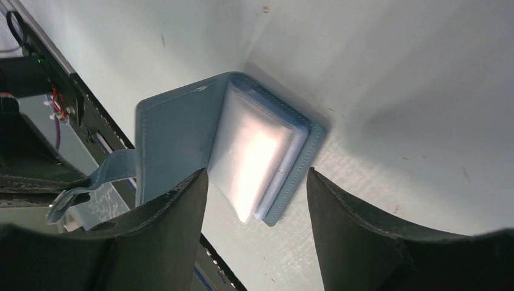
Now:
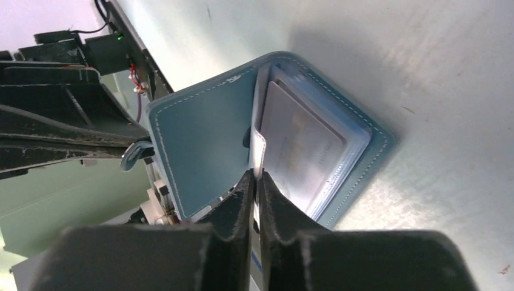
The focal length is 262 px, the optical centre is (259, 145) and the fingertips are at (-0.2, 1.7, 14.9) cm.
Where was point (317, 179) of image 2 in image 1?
[269, 171]
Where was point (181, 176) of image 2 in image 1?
[153, 168]
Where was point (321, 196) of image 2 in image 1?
[270, 190]
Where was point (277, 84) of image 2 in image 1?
[234, 97]
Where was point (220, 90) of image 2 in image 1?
[191, 96]
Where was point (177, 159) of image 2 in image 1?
[153, 153]
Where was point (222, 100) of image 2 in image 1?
[192, 104]
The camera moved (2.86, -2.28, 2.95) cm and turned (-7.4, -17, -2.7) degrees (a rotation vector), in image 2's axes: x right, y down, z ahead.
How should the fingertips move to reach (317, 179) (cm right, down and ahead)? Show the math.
Match in image 1: (269, 171)
Lens distortion: small
Corrected for the turn = (269, 171) rotated by (7.4, 17, 2.7) degrees = (349, 140)
Shift in y = 140 − 179 = -39 px
Pixels from centre = 140 − 145 = -5 px
Depth = (focal length × move down − pixels from centre × move ahead) ÷ shift = (262 × (-2.28) − (-5) × 2.95) ÷ (-39) = (-597.36 − (-14.75)) ÷ (-39) = -582.61 ÷ (-39) = 14.9 cm
Right of the camera = (x − centre x) × depth ÷ focal length = (317 − 259) × 14.9 ÷ 262 = 3.3 cm
Down from the camera = (y − centre y) × depth ÷ focal length = (179 − 145) × 14.9 ÷ 262 = 1.9 cm
Offset = (right, down, depth) − fingertips = (3.3, 1.9, 14.9) − (-0.2, 1.7, 14.9) = (3.5, 0.2, 0.0) cm
Is that point where the fingertips would close? maybe
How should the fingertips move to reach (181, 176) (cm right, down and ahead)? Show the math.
Match in image 1: (153, 168)
Lens distortion: small
Corrected for the turn = (153, 168) rotated by (7.4, 17, 2.7) degrees = (236, 131)
Shift in x = 236 − 181 = 55 px
Pixels from centre = 236 − 259 = -23 px
Depth = (focal length × move right − pixels from centre × move ahead) ÷ shift = (262 × 2.86 − (-23) × 2.95) ÷ 55 = (749.32 − (-67.85)) ÷ 55 = 817.17 ÷ 55 = 14.9 cm
Right of the camera = (x − centre x) × depth ÷ focal length = (181 − 259) × 14.9 ÷ 262 = -4.4 cm
Down from the camera = (y − centre y) × depth ÷ focal length = (176 − 145) × 14.9 ÷ 262 = 1.8 cm
Offset = (right, down, depth) − fingertips = (-4.4, 1.8, 14.9) − (-0.2, 1.7, 14.9) = (-4.2, 0.1, 0.0) cm
Is that point where the fingertips would close? maybe
